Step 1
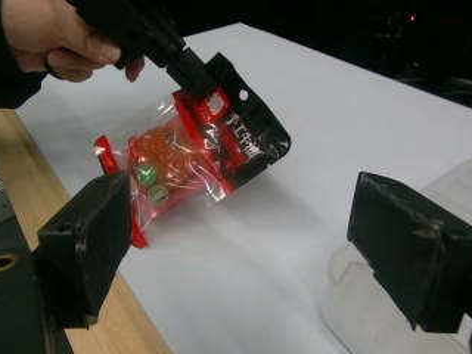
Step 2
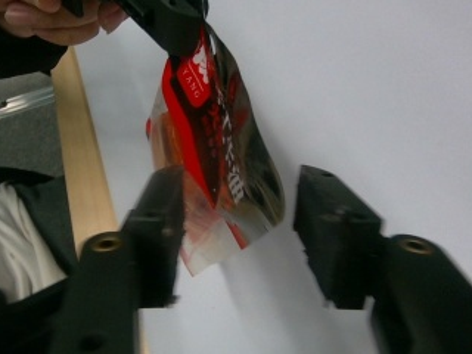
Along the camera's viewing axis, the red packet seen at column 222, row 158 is 130mm out.
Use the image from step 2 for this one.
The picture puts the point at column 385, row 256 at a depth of 71mm.
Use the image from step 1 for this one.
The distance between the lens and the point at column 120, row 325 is 227mm.
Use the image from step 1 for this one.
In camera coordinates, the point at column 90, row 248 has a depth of 67mm.
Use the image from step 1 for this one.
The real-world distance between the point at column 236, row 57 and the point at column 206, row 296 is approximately 449mm.
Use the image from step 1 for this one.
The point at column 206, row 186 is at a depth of 262mm.
